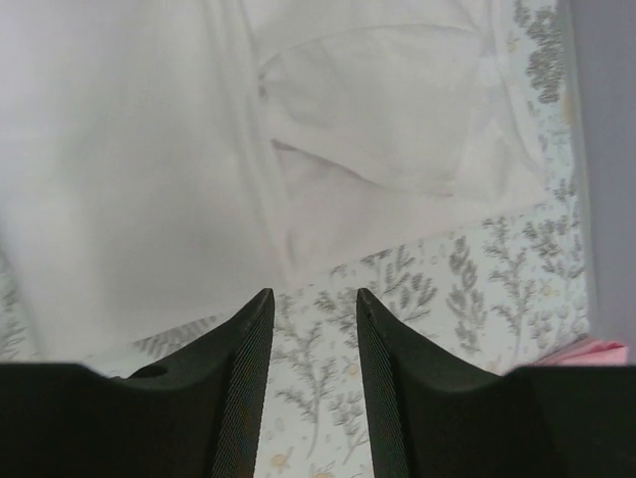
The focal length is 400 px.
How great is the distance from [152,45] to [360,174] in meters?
0.165

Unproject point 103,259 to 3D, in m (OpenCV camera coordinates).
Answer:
(-0.138, 0.014, 0.256)

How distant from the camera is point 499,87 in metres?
0.338

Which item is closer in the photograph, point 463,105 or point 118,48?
point 118,48

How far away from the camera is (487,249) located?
1.143ft

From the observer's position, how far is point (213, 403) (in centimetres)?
6.6

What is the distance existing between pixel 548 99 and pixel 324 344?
11.46 inches

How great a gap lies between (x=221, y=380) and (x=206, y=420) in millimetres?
10

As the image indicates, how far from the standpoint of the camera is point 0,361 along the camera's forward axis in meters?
0.243

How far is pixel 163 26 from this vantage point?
0.841 ft

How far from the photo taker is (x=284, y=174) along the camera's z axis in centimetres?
28.8

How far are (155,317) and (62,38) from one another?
181 mm

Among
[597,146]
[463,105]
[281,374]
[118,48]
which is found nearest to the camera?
[118,48]

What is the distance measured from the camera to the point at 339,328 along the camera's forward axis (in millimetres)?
311

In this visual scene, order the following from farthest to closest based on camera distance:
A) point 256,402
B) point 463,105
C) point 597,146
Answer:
point 597,146 → point 463,105 → point 256,402

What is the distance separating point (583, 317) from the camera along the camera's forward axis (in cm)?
39.1

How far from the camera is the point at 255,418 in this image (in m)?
0.111

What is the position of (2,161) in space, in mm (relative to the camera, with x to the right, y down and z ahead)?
(-187, -46, 236)

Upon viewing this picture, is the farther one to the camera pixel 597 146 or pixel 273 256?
pixel 597 146

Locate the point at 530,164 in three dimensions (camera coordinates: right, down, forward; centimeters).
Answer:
(18.9, -6.6, 35.5)

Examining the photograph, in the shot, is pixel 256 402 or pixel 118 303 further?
pixel 118 303

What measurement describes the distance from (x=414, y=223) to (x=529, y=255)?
124 millimetres

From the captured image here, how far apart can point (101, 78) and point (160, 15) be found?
0.180ft
